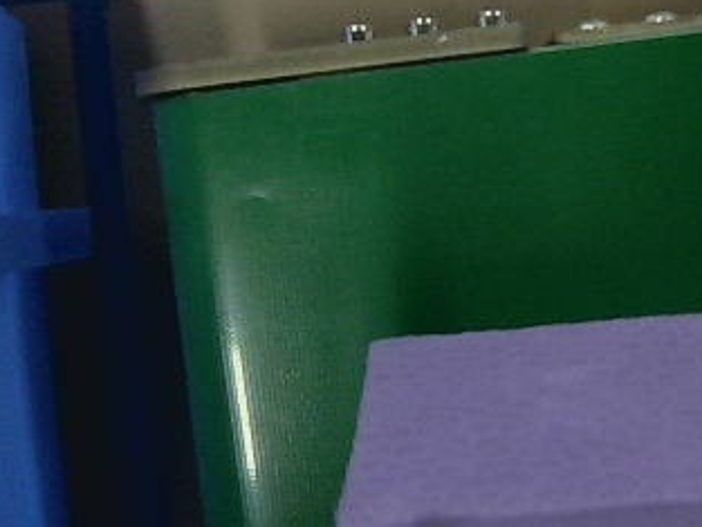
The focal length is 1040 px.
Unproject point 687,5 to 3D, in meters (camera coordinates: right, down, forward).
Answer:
(0.091, -0.070, 0.270)

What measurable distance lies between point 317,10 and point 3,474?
0.137 metres

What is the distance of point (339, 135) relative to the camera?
212mm

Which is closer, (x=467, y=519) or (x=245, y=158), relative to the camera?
(x=467, y=519)

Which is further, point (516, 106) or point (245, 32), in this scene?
point (245, 32)

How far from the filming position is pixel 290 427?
21.8cm

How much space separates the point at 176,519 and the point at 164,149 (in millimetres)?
122

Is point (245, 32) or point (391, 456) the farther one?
point (245, 32)

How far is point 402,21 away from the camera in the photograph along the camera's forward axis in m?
0.279

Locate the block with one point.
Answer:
(582,496)

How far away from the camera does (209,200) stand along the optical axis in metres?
0.216

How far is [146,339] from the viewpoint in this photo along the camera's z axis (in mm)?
292

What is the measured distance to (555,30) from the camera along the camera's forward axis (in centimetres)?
27.5

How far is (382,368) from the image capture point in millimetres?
162

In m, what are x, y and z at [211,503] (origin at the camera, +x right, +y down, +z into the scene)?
(-0.028, 0.049, 0.223)

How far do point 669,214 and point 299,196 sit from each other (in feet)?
0.249

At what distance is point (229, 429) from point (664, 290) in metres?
0.093

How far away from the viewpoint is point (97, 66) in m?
0.288
